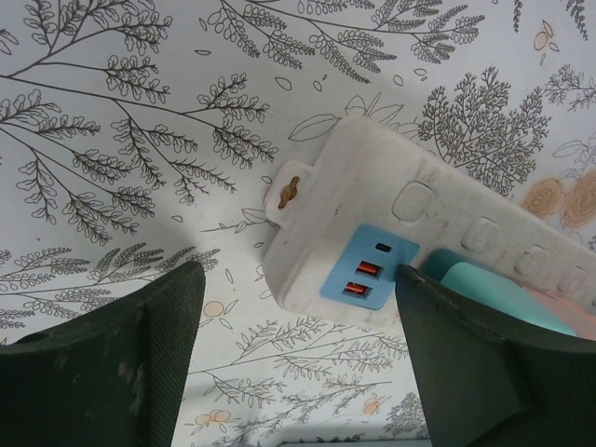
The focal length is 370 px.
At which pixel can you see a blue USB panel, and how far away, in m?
(367,265), 0.144 m

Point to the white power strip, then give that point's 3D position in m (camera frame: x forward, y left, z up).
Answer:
[345, 196], at (0.126, -0.017, 0.010)

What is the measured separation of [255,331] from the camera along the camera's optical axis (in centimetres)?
18.2

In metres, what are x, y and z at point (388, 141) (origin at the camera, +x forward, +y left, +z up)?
(0.122, -0.032, 0.028)

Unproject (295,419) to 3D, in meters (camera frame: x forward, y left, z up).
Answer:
(0.227, -0.001, -0.122)

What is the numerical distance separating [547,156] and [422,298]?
13.9 cm

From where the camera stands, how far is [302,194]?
15.0 cm

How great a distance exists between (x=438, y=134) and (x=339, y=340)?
12.1cm

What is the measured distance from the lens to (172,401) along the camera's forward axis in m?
0.114

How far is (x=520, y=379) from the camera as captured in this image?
63mm

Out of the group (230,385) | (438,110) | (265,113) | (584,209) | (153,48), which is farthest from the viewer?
(584,209)

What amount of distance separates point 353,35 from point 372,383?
20.4 cm

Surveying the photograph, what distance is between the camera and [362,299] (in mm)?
151

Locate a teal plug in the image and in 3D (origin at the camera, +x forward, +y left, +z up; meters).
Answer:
[503,289], at (0.138, -0.080, -0.025)

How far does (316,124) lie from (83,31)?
0.267 ft

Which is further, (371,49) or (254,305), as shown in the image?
(254,305)

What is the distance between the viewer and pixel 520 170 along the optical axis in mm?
192

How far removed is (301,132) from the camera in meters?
0.142

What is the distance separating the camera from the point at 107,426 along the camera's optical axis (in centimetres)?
7.7

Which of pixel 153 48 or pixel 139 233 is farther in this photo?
pixel 139 233
